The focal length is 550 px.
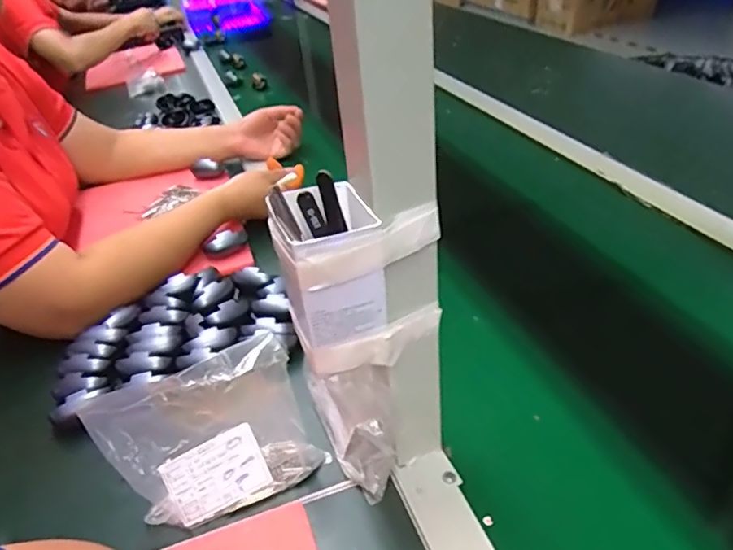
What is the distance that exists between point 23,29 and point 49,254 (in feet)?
3.24

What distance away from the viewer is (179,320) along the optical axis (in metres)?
0.57

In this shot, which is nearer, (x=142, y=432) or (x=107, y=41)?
(x=142, y=432)

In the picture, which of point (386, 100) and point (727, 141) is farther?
point (727, 141)

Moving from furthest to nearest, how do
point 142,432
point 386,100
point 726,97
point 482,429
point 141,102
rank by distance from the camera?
point 726,97, point 141,102, point 482,429, point 142,432, point 386,100

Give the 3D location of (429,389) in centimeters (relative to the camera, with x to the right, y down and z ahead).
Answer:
(4.4, 8.0, 38.9)

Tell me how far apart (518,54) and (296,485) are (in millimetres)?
1304

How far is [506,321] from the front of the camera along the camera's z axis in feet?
2.01

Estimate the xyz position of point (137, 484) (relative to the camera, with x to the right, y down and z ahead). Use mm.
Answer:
(-168, 154, 397)

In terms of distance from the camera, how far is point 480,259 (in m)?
0.70

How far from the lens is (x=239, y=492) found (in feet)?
1.34

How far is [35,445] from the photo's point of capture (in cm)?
48.3

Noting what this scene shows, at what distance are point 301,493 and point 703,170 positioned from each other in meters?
1.39

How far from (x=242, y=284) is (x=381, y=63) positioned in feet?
1.35

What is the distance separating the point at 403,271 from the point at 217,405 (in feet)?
0.57

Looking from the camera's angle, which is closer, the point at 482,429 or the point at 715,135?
the point at 482,429

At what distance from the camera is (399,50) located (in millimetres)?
258

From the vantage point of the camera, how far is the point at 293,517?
397mm

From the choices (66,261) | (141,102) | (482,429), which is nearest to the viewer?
(66,261)

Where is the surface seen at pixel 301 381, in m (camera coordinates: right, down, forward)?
(-0.061, 0.100, 0.517)

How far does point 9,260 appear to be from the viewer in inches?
20.15

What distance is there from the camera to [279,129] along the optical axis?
89.8cm

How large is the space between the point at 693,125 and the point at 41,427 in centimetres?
151.8
